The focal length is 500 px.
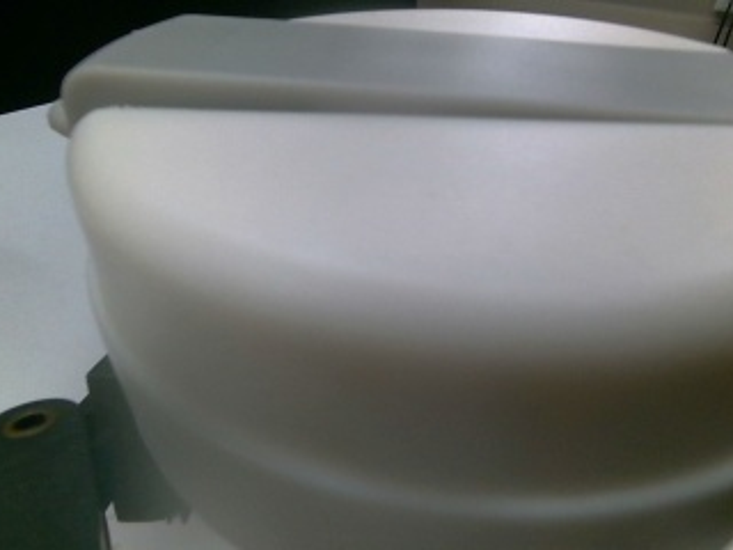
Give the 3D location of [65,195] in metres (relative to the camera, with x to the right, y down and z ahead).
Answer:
(-0.164, -0.043, 0.273)

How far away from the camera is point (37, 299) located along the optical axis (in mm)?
204

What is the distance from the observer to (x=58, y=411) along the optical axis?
67 mm

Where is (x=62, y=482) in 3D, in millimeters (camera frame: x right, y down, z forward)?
(-34, 23, 56)

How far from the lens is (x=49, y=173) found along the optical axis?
0.292 meters

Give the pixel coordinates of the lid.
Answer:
[463, 264]

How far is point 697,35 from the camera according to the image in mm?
1084

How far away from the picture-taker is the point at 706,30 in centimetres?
107.1

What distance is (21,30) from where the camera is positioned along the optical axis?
445mm

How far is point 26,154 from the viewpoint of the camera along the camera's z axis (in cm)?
31.1

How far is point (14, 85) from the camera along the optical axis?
45.4cm
